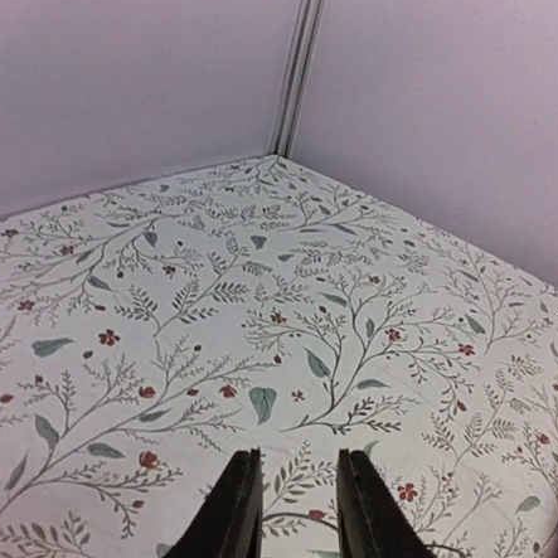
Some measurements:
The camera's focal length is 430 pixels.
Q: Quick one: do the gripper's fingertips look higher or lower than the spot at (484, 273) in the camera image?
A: lower
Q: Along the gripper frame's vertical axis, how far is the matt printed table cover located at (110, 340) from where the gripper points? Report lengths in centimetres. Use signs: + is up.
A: -10.2
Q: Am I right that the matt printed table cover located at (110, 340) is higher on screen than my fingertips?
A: yes
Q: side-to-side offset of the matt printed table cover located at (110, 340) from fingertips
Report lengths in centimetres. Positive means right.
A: -14.2
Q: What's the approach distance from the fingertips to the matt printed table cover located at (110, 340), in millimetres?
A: 175
